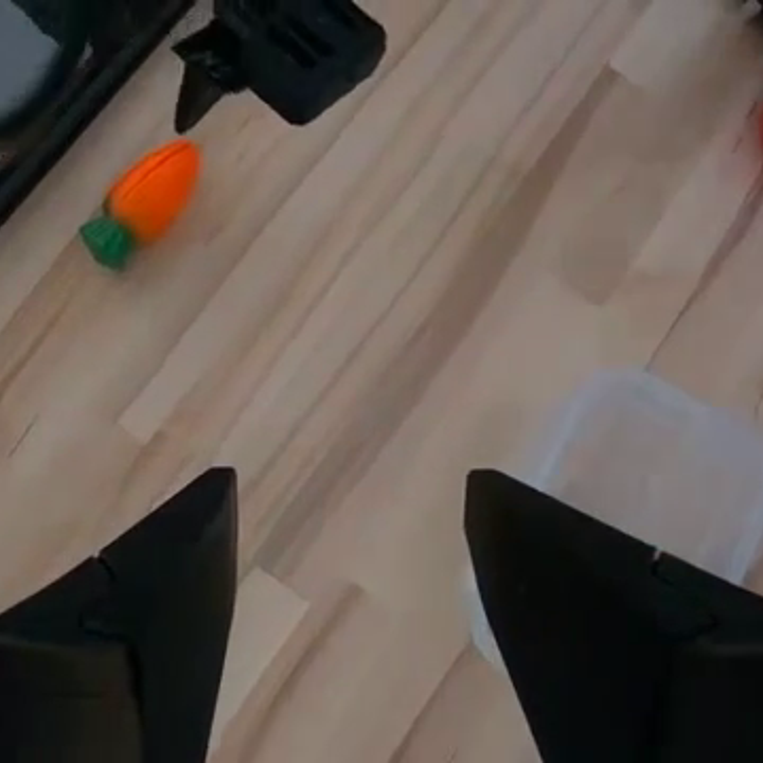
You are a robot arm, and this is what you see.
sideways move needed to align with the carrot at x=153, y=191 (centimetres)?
9.3 centimetres to the left
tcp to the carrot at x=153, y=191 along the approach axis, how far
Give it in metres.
0.318 metres
